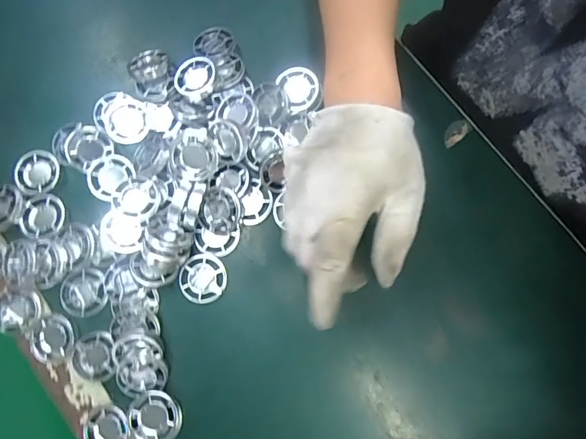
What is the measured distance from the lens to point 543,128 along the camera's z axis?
0.386 metres

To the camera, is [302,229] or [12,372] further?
[12,372]

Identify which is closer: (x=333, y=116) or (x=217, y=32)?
(x=333, y=116)

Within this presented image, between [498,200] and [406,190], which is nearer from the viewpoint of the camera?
[406,190]

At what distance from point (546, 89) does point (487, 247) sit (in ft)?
0.482

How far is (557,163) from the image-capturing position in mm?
388

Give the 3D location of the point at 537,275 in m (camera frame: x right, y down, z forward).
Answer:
(0.206, 0.046, 0.362)

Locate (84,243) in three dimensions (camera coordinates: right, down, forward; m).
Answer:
(-0.175, 0.020, 0.354)

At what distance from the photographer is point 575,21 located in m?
0.305

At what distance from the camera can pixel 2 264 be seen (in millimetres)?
368

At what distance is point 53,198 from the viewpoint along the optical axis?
368mm

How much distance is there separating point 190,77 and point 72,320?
0.233 metres

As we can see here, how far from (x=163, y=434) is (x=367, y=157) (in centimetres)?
26.9

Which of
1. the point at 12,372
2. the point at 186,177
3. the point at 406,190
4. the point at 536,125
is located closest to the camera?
the point at 406,190

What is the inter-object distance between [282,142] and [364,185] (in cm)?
13.5

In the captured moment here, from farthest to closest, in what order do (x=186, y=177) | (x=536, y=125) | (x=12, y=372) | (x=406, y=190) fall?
1. (x=12, y=372)
2. (x=536, y=125)
3. (x=186, y=177)
4. (x=406, y=190)

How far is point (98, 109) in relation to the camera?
0.378 metres

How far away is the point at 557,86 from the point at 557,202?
11.1 cm

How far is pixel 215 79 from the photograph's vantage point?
0.366 metres

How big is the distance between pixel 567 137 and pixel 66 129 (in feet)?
1.451

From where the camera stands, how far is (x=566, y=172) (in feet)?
1.257

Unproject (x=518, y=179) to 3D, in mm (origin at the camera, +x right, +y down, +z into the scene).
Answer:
(196, -36, 369)

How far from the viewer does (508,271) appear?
0.370m
